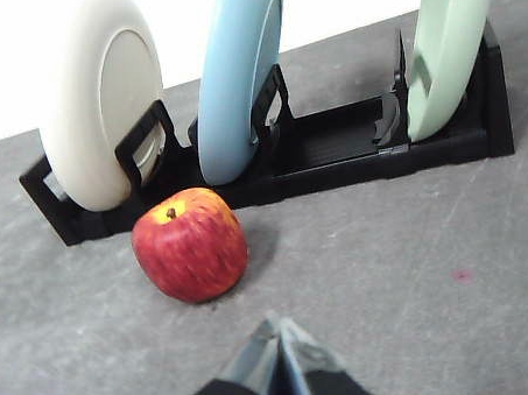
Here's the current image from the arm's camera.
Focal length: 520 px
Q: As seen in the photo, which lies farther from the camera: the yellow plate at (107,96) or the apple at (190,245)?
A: the yellow plate
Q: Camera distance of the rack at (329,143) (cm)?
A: 47 centimeters
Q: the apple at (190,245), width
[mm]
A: 67 millimeters
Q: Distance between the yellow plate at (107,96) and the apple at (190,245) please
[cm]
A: 17 centimeters
